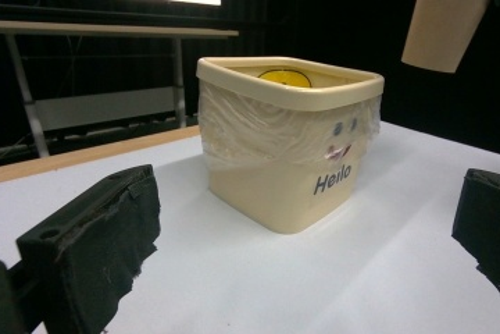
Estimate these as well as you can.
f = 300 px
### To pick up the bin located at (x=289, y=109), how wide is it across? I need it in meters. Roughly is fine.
0.18

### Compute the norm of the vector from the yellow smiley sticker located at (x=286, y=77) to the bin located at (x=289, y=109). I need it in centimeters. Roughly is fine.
17

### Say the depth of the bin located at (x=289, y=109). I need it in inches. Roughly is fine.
10

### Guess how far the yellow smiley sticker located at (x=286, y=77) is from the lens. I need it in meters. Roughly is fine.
0.40

